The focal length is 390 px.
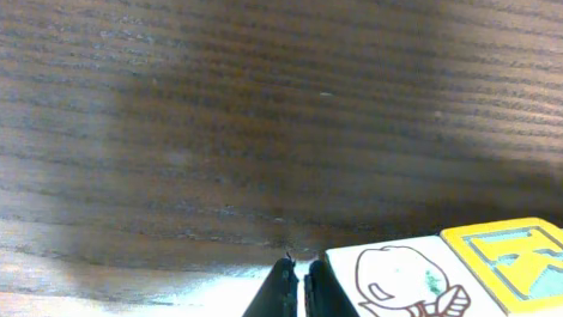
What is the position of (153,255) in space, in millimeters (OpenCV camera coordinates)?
(-32, 25, 102)

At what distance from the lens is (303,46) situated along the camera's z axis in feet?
0.31

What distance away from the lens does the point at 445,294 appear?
3.23 inches

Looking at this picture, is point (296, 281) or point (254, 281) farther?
point (254, 281)

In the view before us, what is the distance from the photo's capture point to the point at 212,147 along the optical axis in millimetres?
97

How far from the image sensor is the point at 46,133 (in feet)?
0.30

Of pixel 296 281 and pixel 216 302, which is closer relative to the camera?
pixel 296 281

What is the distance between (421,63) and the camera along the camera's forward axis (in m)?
0.10

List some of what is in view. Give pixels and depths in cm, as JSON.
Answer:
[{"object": "brown drawing", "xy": [409, 288], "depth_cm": 8.4}]

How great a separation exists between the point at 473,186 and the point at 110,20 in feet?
0.34

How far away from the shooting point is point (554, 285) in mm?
81

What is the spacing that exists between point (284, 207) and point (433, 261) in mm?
39

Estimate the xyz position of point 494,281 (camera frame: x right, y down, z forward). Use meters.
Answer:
(0.046, 0.027, 0.083)

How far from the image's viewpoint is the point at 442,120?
0.335 feet

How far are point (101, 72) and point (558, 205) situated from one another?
131 mm

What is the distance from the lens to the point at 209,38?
91 mm

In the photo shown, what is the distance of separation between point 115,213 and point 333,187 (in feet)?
0.18
